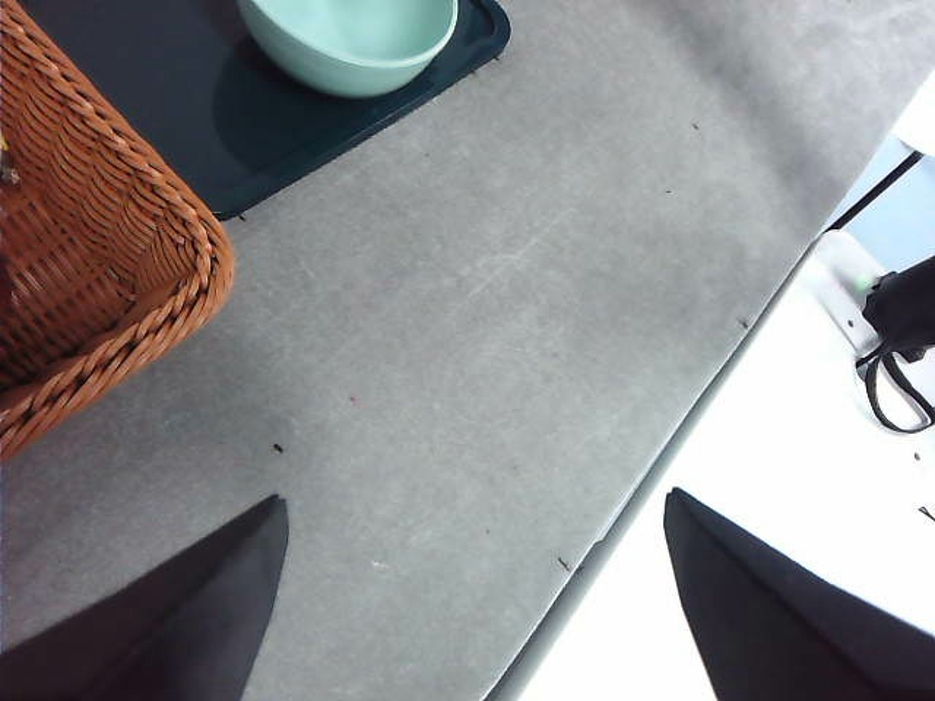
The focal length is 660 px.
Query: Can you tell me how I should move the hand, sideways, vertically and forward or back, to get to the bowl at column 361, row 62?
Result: left: 60 mm / up: 90 mm / forward: 263 mm
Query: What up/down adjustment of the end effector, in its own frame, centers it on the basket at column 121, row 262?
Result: up: 4 mm
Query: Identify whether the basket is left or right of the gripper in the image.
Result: left
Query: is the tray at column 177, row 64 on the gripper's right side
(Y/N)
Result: N
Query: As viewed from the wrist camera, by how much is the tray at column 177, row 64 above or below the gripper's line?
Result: up: 90 mm
